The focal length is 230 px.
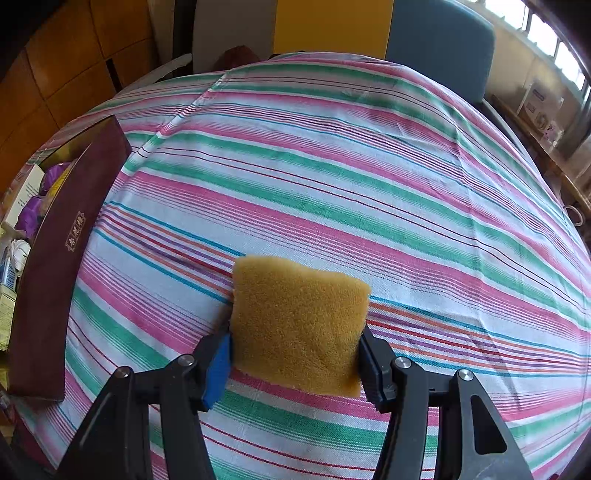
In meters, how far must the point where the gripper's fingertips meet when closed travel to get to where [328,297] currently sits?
0.043

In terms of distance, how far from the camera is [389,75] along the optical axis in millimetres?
205

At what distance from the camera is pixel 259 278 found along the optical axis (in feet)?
0.322

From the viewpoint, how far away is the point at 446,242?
0.150 meters

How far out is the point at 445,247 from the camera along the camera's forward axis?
0.487ft

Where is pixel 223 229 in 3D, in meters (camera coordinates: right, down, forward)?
(-0.047, -0.019, 0.147)

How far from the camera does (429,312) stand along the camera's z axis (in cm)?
12.5

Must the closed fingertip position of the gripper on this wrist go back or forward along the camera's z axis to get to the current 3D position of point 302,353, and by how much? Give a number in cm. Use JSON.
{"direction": "back", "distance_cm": 4.0}

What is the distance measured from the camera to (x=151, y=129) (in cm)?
21.7

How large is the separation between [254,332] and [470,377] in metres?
0.092

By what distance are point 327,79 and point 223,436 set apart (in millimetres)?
367

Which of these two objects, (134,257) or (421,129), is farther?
(421,129)

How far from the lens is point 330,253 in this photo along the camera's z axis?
0.468ft

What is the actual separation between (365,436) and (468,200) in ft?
0.728

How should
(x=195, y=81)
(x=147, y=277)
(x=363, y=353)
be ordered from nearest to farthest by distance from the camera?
1. (x=363, y=353)
2. (x=147, y=277)
3. (x=195, y=81)

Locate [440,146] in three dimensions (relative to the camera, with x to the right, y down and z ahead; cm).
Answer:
(17.4, -13.2, 20.3)

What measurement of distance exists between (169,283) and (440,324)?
0.577 ft

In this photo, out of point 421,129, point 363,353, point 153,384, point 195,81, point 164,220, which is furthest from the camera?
point 195,81

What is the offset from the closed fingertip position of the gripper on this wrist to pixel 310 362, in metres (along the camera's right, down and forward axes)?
(0.006, 0.007, -0.041)

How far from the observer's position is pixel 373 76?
21.1cm

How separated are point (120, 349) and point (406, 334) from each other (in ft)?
0.582

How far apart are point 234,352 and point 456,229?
0.189 m

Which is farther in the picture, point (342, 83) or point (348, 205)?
point (342, 83)

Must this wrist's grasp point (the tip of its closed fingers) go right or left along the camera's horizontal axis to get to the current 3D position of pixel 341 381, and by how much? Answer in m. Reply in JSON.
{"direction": "right", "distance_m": 0.019}

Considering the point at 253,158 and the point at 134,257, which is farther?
the point at 253,158

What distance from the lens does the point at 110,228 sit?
141 mm

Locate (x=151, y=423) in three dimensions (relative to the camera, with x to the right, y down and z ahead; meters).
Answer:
(-0.082, 0.095, 0.085)
